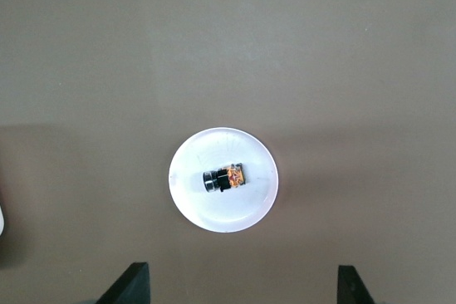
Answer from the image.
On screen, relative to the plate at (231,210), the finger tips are lower.
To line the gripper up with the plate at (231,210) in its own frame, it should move 5.0cm to the left and 8.4cm down.
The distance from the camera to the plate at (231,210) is 57.1cm.
